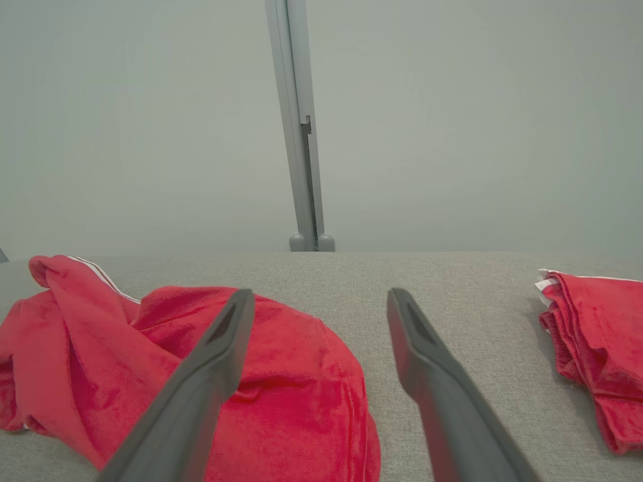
In terms of distance to the camera, between the surface at (617, 176) and the surface at (340, 293) the larger belongs to the surface at (617, 176).
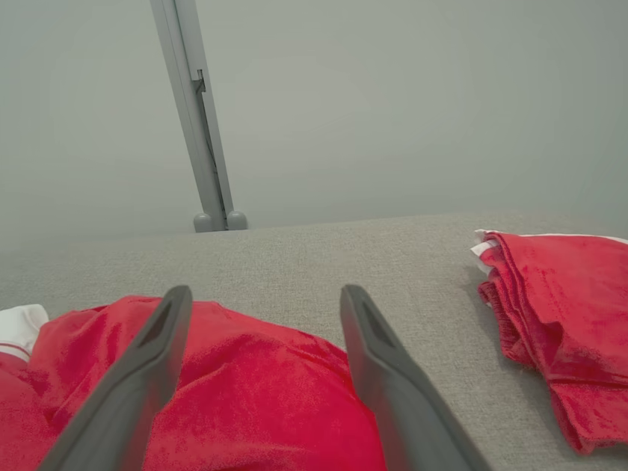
In terms of distance to the camera, between the surface at (92, 3) and the surface at (48, 142) the larger belongs to the surface at (48, 142).
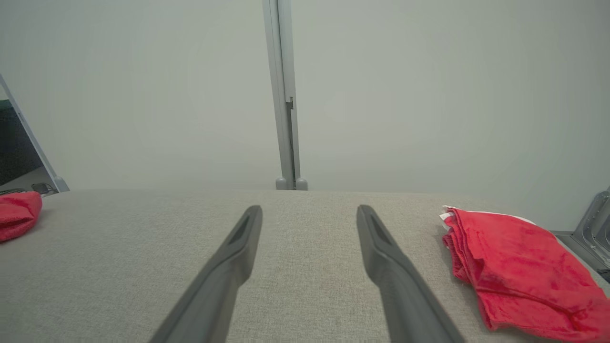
In terms of distance to the camera, between the surface at (341, 69) and the surface at (152, 297) the larger belongs to the surface at (341, 69).
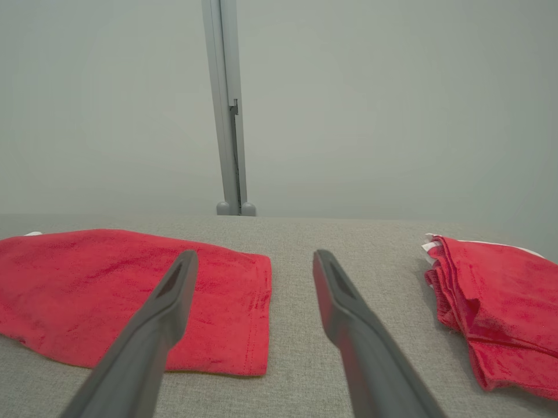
In terms of distance to the camera, between the surface at (157, 255) and the surface at (91, 25) the larger belongs to the surface at (91, 25).
